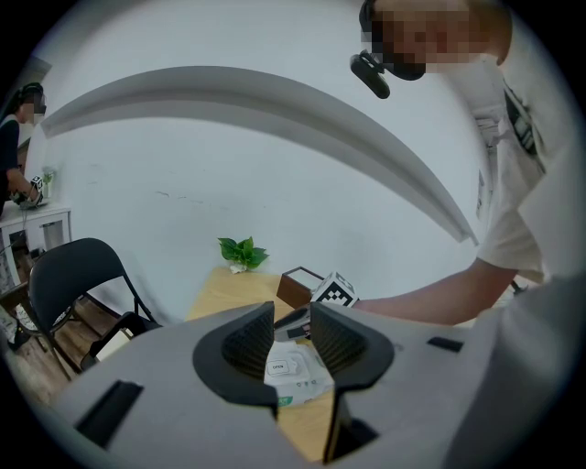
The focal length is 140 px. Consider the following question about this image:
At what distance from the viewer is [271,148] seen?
0.53 m

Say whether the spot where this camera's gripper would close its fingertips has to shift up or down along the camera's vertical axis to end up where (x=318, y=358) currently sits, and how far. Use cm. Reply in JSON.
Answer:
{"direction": "down", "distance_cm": 23.0}

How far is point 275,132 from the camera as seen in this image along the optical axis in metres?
0.51

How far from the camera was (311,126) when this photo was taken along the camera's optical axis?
53.2 cm

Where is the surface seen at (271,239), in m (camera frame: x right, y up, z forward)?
(-0.098, -0.025, 0.611)

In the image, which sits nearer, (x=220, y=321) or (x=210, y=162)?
(x=220, y=321)

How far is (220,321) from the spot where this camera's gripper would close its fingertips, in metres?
0.07

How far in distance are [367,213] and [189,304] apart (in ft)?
3.53

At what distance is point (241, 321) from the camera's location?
0.07 m

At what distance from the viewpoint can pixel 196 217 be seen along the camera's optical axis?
52.5cm

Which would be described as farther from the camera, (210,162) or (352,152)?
(352,152)

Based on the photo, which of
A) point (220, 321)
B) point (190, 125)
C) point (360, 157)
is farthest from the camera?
point (360, 157)

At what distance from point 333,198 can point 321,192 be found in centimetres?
6.6

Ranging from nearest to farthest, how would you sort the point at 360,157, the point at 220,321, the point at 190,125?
1. the point at 220,321
2. the point at 190,125
3. the point at 360,157

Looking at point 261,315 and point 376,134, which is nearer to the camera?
point 261,315

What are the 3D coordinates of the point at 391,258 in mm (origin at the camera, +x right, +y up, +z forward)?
(646, -164, 793)

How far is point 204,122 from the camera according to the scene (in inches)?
17.29

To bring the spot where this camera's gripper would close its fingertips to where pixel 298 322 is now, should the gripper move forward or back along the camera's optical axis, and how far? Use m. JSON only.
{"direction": "forward", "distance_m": 0.153}

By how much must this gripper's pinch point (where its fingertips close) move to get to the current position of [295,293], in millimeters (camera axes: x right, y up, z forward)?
(-2, -147, 332)

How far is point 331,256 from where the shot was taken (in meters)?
0.69

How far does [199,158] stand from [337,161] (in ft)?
2.02

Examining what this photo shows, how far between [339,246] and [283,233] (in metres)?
0.30

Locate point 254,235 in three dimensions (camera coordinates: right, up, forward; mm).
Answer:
(-173, -8, 592)

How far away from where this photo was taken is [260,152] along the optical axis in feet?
1.71

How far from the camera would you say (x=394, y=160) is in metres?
0.63

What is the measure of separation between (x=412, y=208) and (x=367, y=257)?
482 mm

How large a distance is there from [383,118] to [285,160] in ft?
1.54
